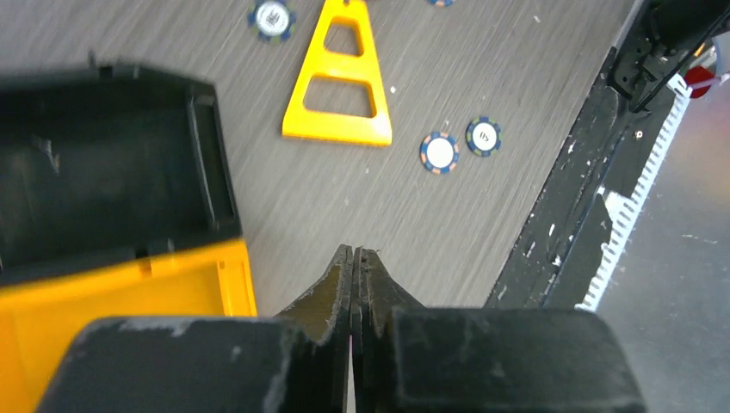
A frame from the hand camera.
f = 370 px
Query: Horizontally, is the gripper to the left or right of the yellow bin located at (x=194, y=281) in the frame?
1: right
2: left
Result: 1
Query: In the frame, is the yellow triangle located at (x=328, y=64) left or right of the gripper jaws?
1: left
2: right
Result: 1
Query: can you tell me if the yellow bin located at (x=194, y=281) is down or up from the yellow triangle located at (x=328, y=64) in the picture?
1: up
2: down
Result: 2
